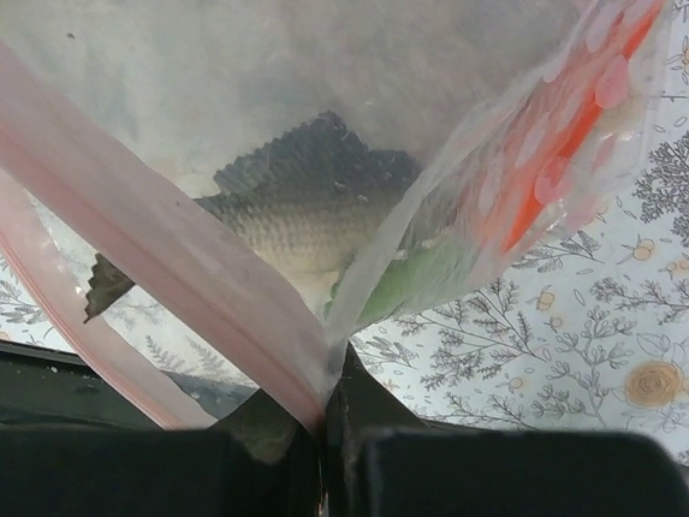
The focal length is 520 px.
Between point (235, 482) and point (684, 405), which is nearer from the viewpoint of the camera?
point (235, 482)

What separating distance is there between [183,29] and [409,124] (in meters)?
0.15

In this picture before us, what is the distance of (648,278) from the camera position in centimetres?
35.1

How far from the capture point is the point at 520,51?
0.31 meters

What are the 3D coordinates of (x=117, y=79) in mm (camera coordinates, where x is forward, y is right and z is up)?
(321, -142, 111)

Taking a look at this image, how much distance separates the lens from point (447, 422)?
398mm

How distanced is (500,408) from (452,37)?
0.857 ft

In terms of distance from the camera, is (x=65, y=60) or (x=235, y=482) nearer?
(x=235, y=482)

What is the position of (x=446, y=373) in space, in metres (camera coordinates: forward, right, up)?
(0.383, 0.075, -0.085)

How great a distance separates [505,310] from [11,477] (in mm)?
359

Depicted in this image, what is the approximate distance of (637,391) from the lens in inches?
15.02

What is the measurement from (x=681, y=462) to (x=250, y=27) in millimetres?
440

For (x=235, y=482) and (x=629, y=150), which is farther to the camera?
(x=629, y=150)

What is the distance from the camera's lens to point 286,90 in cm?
32.0

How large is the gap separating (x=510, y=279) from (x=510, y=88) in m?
0.12

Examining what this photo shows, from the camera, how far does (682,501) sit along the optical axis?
3.1 centimetres

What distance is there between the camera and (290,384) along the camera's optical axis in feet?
0.32

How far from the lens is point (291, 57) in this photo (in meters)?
0.31

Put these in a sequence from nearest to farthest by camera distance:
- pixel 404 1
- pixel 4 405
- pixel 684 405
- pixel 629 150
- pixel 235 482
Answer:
pixel 235 482
pixel 404 1
pixel 629 150
pixel 684 405
pixel 4 405

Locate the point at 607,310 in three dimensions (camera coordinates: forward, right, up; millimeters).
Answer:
(361, 181, -36)

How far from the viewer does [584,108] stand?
0.31 meters

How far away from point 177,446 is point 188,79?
0.32 meters

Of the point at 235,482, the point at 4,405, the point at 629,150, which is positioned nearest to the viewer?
the point at 235,482
